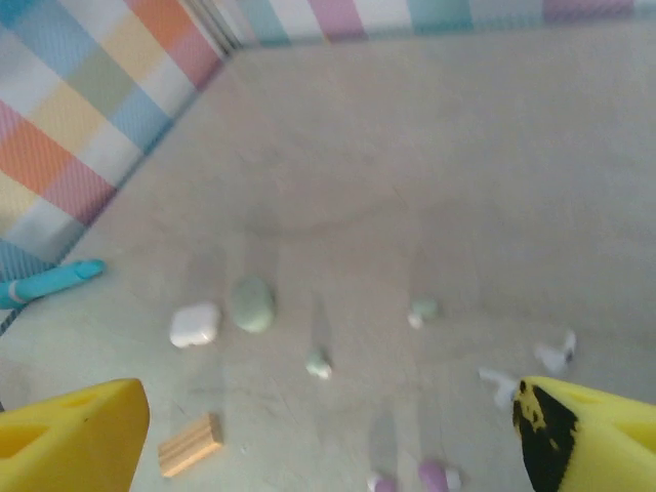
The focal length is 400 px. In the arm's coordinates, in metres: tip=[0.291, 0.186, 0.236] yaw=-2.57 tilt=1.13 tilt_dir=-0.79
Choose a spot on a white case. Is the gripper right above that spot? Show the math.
White case: pixel (196, 324)
Where the gripper would land: (471, 489)
Gap right in the image ≈ -0.244 m
Gap up in the image ≈ 0.158 m
Image right, in the arm's axes = (cos(yaw), sin(yaw)) = (cos(-2.57), sin(-2.57)) = (-0.841, -0.541)
Image up, in the arm's axes = (-sin(yaw), cos(yaw)) = (0.541, -0.841)
Move = gap right × image right + gap up × image up = -0.244 × (-0.841, -0.541) + 0.158 × (0.541, -0.841) = (0.291, -0.001) m
Target = tip + move = (0.291, 0.186) + (0.291, -0.001) = (0.582, 0.185) m
Length of the move = √(0.291² + (-0.001)²) = 0.291 m
Lined up (within 0.02 m)? 0.291 ≥ 0.02, so no
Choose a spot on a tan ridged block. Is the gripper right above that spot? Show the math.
Tan ridged block: pixel (190, 444)
Where the gripper would land: (471, 489)
Gap right in the image ≈ -0.231 m
Gap up in the image ≈ 0.043 m
Image right, in the arm's axes = (cos(yaw), sin(yaw)) = (cos(-2.57), sin(-2.57)) = (-0.841, -0.541)
Image up, in the arm's axes = (-sin(yaw), cos(yaw)) = (0.541, -0.841)
Move = gap right × image right + gap up × image up = -0.231 × (-0.841, -0.541) + 0.043 × (0.541, -0.841) = (0.218, 0.089) m
Target = tip + move = (0.291, 0.186) + (0.218, 0.089) = (0.509, 0.275) m
Length of the move = √(0.218² + 0.089²) = 0.235 m
Lined up (within 0.02 m)? 0.235 ≥ 0.02, so no
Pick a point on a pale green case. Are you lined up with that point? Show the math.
Pale green case: pixel (253, 303)
Where the gripper would land: (471, 489)
Gap right in the image ≈ -0.168 m
Gap up in the image ≈ 0.162 m
Image right, in the arm's axes = (cos(yaw), sin(yaw)) = (cos(-2.57), sin(-2.57)) = (-0.841, -0.541)
Image up, in the arm's axes = (-sin(yaw), cos(yaw)) = (0.541, -0.841)
Move = gap right × image right + gap up × image up = -0.168 × (-0.841, -0.541) + 0.162 × (0.541, -0.841) = (0.229, -0.045) m
Target = tip + move = (0.291, 0.186) + (0.229, -0.045) = (0.520, 0.141) m
Length of the move = √(0.229² + (-0.045)²) = 0.233 m
Lined up (within 0.02 m)? 0.233 ≥ 0.02, so no
